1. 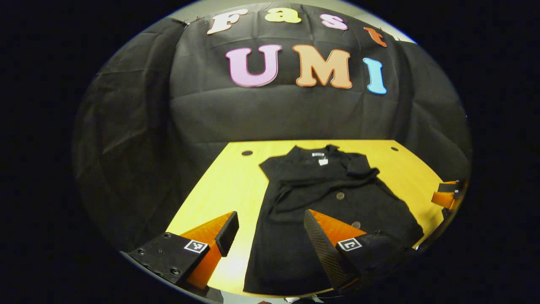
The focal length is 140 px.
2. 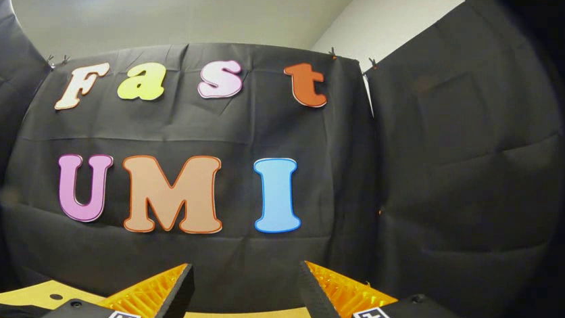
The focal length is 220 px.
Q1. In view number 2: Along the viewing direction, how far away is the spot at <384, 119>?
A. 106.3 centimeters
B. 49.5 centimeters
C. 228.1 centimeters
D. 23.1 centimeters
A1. A

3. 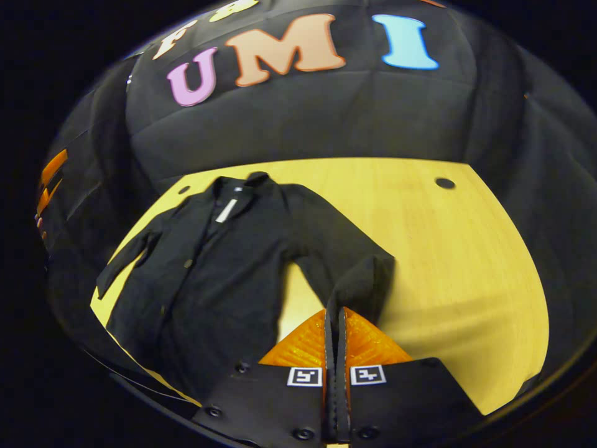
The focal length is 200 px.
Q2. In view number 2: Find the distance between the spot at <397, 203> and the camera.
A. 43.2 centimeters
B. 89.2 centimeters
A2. B

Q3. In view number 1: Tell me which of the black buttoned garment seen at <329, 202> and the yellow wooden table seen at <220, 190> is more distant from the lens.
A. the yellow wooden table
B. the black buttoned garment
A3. A

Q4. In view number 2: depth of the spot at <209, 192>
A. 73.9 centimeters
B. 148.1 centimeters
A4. A

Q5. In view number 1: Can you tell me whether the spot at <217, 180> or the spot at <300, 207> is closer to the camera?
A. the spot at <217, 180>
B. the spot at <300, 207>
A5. B

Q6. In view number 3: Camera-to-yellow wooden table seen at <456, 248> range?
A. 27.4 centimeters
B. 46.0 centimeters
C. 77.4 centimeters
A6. A

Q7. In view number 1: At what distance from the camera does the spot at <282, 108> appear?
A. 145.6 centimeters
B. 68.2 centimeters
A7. B

